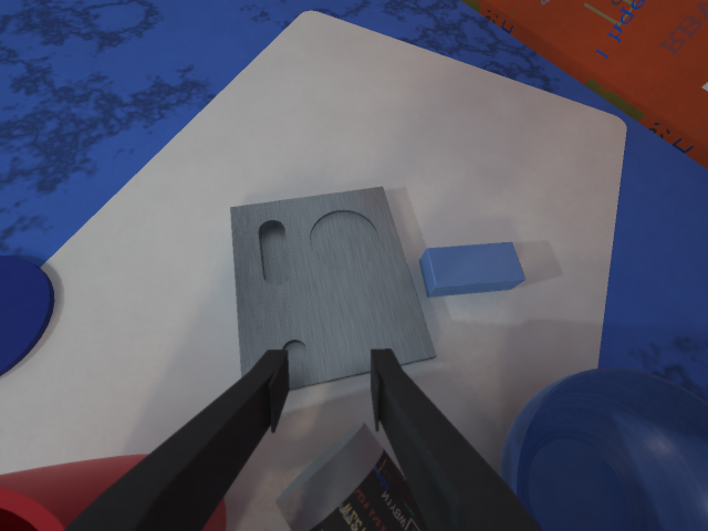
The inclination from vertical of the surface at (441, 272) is 90 degrees.
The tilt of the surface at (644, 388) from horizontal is 75 degrees.
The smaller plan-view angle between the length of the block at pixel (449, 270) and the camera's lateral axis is 7 degrees.
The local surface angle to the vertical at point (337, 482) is 84 degrees.
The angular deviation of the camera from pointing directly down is 25 degrees.
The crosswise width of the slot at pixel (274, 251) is 1.9 cm.
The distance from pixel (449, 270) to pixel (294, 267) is 10.5 cm.
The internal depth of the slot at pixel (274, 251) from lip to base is 1.0 cm.
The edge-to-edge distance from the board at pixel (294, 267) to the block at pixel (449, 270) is 1.0 cm.
